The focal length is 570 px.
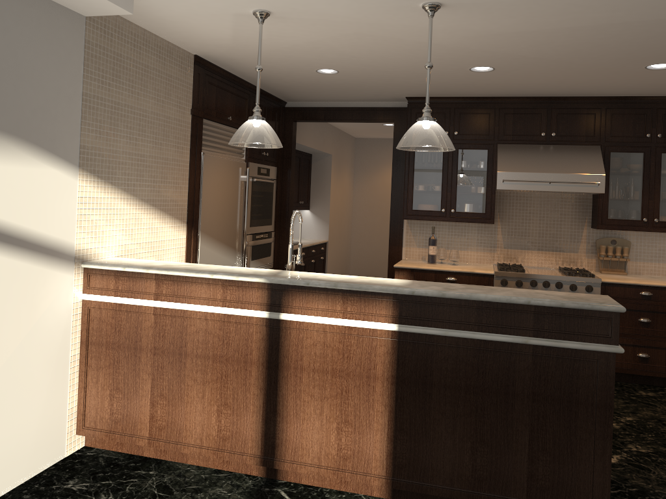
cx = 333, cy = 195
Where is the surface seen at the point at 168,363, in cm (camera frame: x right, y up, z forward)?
(-91, -93, 317)

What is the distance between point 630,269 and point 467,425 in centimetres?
364

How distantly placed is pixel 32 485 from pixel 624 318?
4641 mm

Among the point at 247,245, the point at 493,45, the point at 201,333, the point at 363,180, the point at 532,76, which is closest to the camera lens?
the point at 201,333

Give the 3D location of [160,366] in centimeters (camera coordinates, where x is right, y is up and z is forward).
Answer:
(-95, -95, 319)

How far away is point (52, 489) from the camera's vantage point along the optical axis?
288cm

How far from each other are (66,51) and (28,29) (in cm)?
27

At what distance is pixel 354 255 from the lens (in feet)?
32.5

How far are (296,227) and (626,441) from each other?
549 cm

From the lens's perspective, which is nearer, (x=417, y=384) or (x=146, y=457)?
(x=417, y=384)

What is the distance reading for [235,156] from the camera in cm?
535

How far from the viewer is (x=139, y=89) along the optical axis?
377 cm

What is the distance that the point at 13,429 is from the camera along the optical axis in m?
2.86

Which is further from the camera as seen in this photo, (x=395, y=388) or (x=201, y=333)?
(x=201, y=333)

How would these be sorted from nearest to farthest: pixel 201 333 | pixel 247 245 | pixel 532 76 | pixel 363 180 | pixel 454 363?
1. pixel 454 363
2. pixel 201 333
3. pixel 532 76
4. pixel 247 245
5. pixel 363 180

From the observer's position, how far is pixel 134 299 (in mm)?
3219

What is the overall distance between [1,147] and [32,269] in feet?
2.13

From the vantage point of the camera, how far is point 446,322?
2793mm

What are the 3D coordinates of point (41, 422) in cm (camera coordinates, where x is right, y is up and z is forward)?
(-154, -120, 304)

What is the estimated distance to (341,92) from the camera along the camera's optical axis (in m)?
5.78

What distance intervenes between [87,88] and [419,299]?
220 centimetres

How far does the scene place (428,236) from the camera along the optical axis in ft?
20.0

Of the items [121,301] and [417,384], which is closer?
[417,384]
